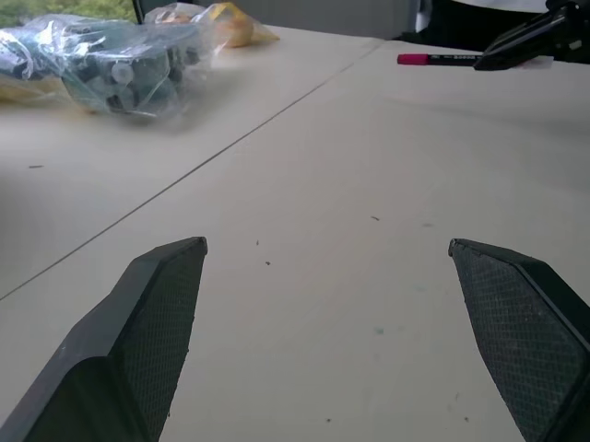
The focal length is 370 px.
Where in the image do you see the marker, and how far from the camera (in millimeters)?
[442,59], 368 millimeters

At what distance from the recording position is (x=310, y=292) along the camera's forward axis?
20.0 cm

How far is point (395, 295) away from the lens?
7.80 inches

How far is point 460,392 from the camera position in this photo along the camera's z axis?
0.156m

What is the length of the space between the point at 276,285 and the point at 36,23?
1.438 feet

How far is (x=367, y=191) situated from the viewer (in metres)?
0.270

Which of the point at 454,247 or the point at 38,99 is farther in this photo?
the point at 38,99

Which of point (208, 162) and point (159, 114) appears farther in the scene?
point (159, 114)

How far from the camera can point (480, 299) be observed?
0.283ft

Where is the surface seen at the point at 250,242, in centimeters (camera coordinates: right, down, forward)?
(-2.8, 1.3, 23.0)

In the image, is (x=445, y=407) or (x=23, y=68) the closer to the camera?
(x=445, y=407)

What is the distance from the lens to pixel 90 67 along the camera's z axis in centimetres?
34.4

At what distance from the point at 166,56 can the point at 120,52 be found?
1.75 inches

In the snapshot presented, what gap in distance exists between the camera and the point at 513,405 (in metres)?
0.074

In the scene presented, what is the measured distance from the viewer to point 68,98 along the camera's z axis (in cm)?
36.7

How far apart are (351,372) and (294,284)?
57 mm

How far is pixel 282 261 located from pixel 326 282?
0.030 metres

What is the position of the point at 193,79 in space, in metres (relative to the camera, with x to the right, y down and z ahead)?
(-0.119, -0.166, 0.421)
